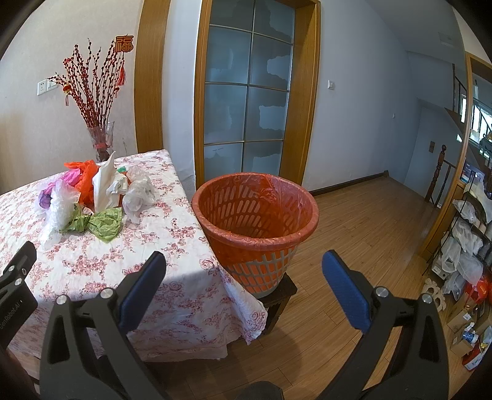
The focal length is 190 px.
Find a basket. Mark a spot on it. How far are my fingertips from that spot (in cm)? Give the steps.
Where the fingertips would meet: at (246, 253), depth ≈ 12.9 cm
Basket: at (255, 220), depth ≈ 58.5 cm
Forward = object depth − fingertip depth = 58.5 − 12.9 = 45.6 cm
Right of the fingertips ≈ 3.2 cm
Down from the fingertips ≈ 2.3 cm
Total distance = √(forward² + right² + down²) = √(45.6² + 3.2² + 2.3²) = 45.8 cm
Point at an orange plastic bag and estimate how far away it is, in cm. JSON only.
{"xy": [88, 167], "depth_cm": 27.1}
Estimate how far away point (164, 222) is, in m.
0.308
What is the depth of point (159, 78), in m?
0.807
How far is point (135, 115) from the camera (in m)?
0.852
